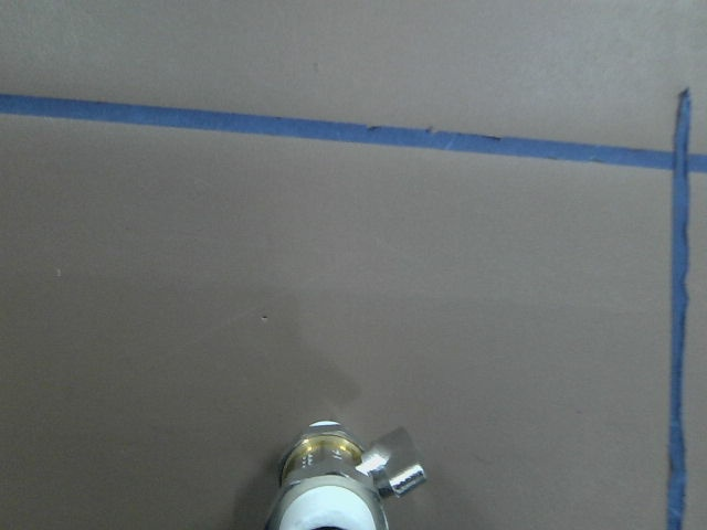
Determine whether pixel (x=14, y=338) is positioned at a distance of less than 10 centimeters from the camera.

No

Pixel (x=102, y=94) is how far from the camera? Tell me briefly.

Looks like 25.5 centimeters.

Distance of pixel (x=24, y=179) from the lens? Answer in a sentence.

Its depth is about 25.0 centimeters.

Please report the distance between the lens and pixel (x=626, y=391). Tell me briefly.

26.4 centimeters or so.

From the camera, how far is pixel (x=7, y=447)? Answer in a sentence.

I'd say 24.1 centimeters.

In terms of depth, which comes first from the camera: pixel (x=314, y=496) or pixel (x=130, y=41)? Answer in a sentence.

Pixel (x=314, y=496) is in front.

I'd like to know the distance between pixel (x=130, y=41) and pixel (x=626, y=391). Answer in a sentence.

That's roughly 30.8 centimeters.

